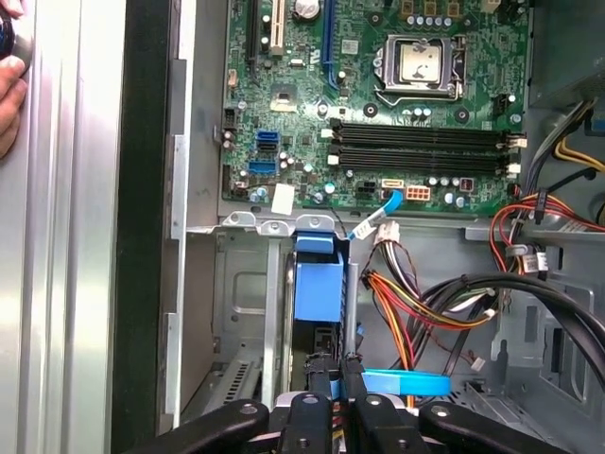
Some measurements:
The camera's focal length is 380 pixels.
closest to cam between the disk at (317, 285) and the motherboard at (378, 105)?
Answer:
The disk, I think.
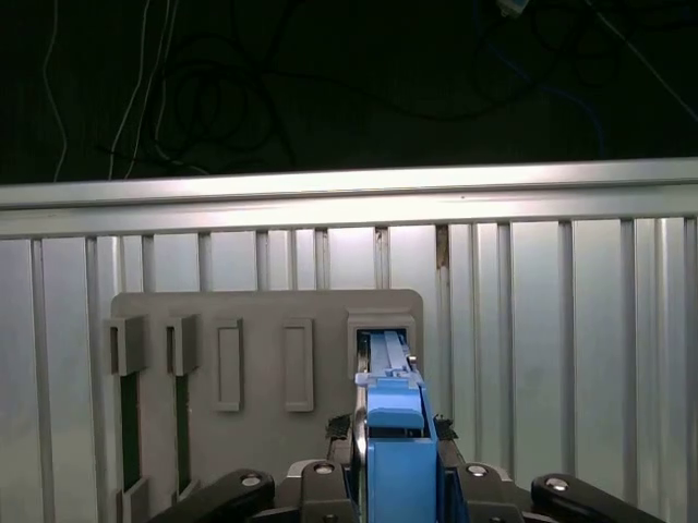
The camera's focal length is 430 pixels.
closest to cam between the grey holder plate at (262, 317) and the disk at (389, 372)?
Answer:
The disk, I think.
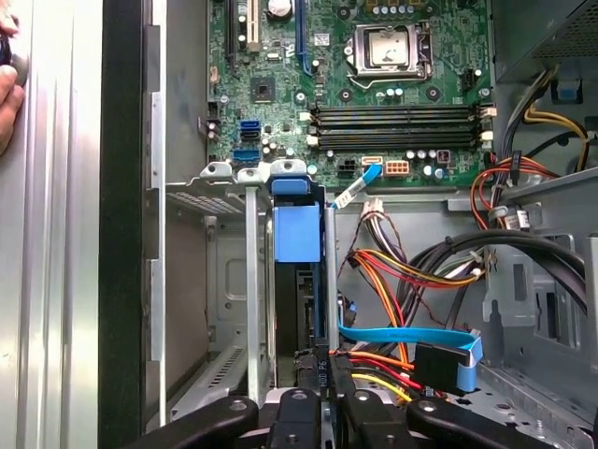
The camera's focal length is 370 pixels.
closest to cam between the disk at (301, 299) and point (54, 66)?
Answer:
The disk at (301, 299), I think.
